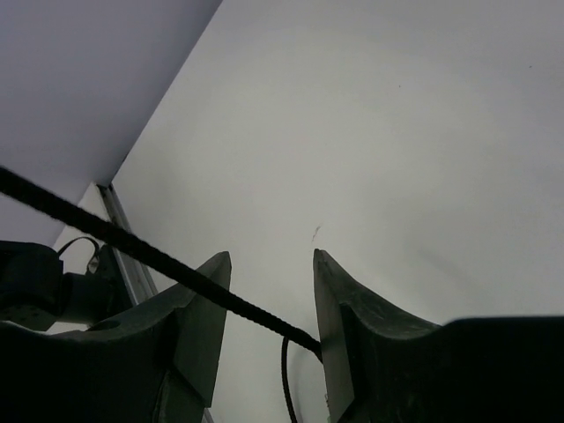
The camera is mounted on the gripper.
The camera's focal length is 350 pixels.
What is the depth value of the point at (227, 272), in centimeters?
Roughly 13.5 centimeters.
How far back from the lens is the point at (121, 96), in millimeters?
Roughly 611 millimeters.
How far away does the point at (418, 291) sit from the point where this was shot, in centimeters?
Roughly 22.5 centimeters.
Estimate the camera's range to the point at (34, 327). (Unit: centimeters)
Roughly 40.0 centimeters.
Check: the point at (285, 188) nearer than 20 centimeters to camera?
No.
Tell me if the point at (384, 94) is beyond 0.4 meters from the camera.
No.
